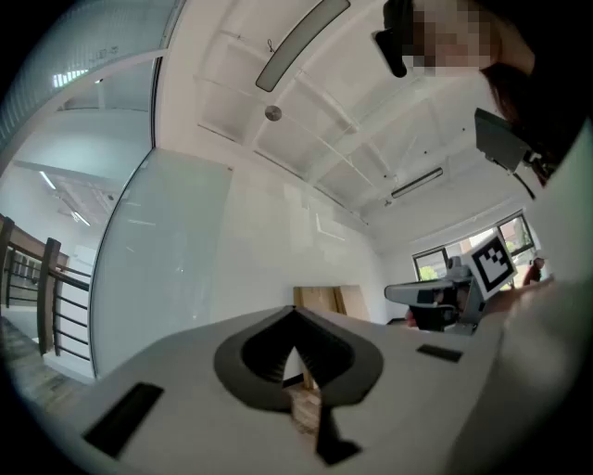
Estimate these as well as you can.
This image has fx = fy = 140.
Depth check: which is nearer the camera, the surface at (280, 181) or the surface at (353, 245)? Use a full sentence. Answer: Of the surface at (280, 181) and the surface at (353, 245), nearest the camera position is the surface at (280, 181).
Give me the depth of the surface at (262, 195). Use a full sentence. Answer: Seen from the camera, the surface at (262, 195) lies at a depth of 6.2 feet.
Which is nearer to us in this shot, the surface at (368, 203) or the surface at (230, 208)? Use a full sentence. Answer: Depth-wise, of the surface at (368, 203) and the surface at (230, 208), the nearer is the surface at (230, 208).
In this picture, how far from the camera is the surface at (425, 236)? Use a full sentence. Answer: Along the camera's viewing axis, the surface at (425, 236) is 9.5 feet out.
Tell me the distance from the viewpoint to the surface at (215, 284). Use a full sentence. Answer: The distance from the camera to the surface at (215, 284) comes out to 3.8 feet.
